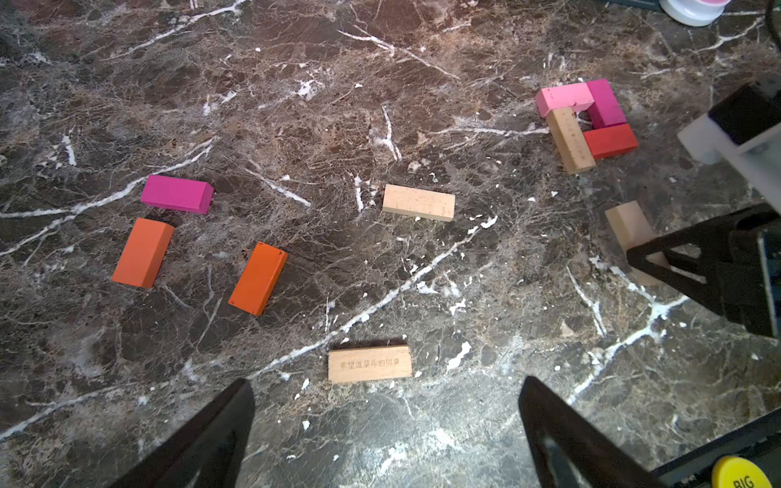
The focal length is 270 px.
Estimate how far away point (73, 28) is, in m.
0.342
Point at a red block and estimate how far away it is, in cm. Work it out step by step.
Position in the image: (611, 141)
Edges: (608, 127), (614, 156)
Span in the image = √((614 − 608)² + (156 − 127)²) = 30 px
Actual span ≈ 3.3 cm
Distance from the camera = focal length × actual span ÷ span in the image = 270 × 3.3 ÷ 30 = 29.7 cm
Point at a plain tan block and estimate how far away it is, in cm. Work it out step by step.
Position in the image: (417, 202)
Edges: (383, 197), (454, 209)
Span in the image = √((454 − 383)² + (209 − 197)²) = 72 px
Actual span ≈ 7.5 cm
Distance from the camera = focal length × actual span ÷ span in the image = 270 × 7.5 ÷ 72 = 28.1 cm
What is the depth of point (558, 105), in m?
0.327
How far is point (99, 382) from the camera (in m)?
0.246
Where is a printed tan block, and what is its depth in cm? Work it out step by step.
Position in the image: (369, 364)
Edges: (328, 367), (411, 361)
Span in the image = √((411 − 328)² + (367 − 361)²) = 83 px
Actual span ≈ 7.5 cm
Distance from the camera = focal length × actual span ÷ span in the image = 270 × 7.5 ÷ 83 = 24.4 cm
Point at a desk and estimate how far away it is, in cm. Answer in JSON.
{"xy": [422, 275], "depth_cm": 28.3}
